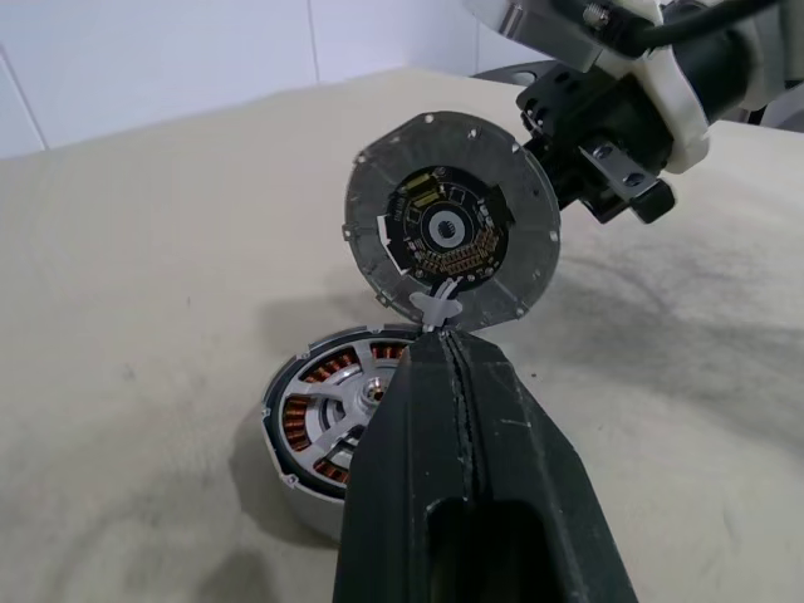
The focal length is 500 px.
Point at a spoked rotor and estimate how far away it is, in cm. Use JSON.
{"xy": [354, 405], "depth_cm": 18.2}
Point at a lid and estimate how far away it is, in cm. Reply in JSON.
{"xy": [451, 234], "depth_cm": 18.2}
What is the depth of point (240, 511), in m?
0.17
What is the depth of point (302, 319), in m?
0.26
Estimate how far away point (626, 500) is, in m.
0.17
